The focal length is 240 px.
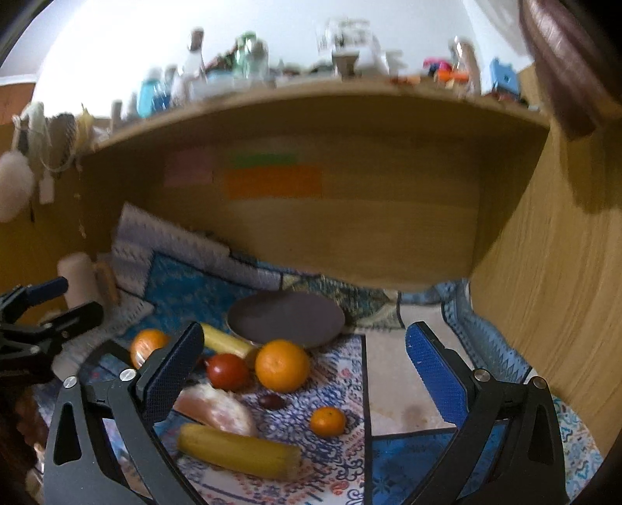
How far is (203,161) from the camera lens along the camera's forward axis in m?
0.47

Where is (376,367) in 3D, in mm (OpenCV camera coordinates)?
(98, 149, 292)

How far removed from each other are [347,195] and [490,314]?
0.33m

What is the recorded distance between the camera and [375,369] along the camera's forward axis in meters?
0.29

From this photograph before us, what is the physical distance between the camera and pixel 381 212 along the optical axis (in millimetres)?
422

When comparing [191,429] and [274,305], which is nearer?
[191,429]

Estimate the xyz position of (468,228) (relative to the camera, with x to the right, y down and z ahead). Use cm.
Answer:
(31.8, -5.7, 38.6)

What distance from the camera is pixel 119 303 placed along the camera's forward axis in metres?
0.39

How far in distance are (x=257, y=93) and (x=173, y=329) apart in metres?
0.37

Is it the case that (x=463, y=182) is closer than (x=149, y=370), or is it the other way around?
(x=149, y=370)

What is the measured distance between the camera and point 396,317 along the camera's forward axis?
1.387ft

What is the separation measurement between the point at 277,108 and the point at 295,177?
0.634ft

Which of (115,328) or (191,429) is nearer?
(191,429)

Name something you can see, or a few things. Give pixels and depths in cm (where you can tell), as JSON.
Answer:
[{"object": "white wall", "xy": [117, 51]}, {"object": "coloured paper notes", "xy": [272, 181], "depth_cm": 45.0}, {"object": "dark round plate", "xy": [288, 319], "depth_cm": 40.8}]

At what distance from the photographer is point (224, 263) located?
44.8cm

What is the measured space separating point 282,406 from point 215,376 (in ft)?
0.27

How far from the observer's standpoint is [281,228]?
47.7 cm

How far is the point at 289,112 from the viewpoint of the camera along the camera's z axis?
0.27m
